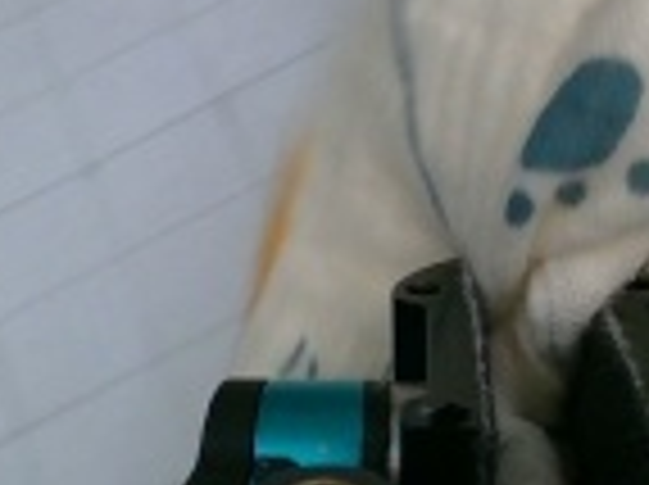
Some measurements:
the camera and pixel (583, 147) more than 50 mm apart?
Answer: Yes
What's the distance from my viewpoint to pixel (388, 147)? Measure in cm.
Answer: 11.0 cm
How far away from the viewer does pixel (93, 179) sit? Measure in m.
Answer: 0.169 m
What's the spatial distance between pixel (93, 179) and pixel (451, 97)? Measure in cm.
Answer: 8.5 cm
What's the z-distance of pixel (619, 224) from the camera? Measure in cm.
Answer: 9.4 cm
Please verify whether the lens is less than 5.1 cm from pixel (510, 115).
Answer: No
